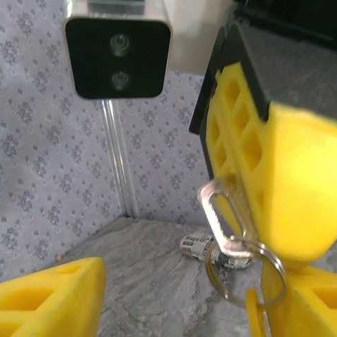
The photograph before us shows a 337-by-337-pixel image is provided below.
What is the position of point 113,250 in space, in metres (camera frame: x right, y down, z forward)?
(-0.137, 0.204, 0.691)

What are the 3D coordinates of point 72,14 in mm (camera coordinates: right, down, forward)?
(-34, -54, 98)

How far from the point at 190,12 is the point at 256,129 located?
0.075m

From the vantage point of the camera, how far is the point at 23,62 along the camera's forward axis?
636mm

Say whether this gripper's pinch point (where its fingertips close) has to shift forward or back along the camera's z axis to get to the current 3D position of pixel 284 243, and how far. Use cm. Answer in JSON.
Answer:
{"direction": "back", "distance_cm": 2.5}

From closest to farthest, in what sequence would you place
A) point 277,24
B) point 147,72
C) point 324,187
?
point 324,187 → point 277,24 → point 147,72

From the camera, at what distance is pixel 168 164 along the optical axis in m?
0.823

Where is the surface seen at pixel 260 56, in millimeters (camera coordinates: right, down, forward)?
(25, -31, 74)

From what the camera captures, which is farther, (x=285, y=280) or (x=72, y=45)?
(x=72, y=45)

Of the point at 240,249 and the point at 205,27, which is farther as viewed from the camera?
the point at 205,27

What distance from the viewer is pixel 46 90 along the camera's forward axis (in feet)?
2.256

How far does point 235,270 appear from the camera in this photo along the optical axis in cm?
54.0

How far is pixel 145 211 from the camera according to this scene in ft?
3.032

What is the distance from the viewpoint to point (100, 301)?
0.296 ft

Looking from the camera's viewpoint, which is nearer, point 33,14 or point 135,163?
point 33,14

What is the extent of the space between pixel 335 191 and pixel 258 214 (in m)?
0.019

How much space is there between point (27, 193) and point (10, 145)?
116mm

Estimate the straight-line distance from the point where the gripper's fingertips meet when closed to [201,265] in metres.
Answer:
0.514

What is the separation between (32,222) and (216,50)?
67.2cm

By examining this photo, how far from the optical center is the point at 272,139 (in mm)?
66

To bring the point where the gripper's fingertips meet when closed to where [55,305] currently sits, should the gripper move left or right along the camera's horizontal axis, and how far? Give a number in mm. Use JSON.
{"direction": "left", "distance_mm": 30}

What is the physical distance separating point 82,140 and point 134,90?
2.281 ft

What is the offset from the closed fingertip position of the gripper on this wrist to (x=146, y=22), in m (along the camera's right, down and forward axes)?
(-0.013, -0.090, 0.011)

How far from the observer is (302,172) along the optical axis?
6.5 cm

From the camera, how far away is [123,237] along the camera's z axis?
0.745 meters

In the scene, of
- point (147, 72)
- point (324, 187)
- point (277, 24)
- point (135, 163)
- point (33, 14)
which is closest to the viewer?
point (324, 187)

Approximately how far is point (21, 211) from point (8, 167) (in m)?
0.104
